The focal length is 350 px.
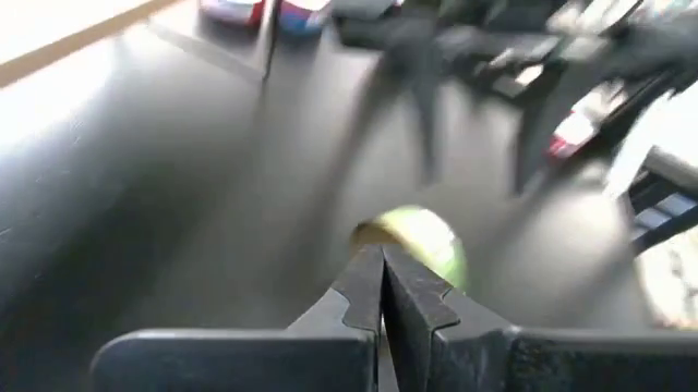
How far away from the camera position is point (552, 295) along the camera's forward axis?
0.346 m

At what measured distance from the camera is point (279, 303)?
0.255m

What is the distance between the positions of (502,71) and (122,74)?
20.71 inches

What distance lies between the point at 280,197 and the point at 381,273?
24.1 cm

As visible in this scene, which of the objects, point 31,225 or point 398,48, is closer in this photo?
point 398,48

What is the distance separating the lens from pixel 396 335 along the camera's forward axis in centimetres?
8.4

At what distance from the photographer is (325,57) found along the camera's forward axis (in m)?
0.474

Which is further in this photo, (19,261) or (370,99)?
(370,99)

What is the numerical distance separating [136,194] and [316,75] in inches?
10.19

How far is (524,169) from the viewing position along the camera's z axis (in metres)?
0.189

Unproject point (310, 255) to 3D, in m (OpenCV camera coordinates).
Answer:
(-0.033, 0.046, 0.287)

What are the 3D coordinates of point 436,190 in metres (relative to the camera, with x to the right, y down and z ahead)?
(0.093, -0.010, 0.384)

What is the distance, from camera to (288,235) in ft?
0.957

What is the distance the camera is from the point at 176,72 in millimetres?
365

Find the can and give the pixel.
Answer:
[420, 245]

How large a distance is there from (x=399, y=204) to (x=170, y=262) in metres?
0.209

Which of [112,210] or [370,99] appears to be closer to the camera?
[112,210]

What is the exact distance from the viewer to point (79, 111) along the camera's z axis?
0.980ft
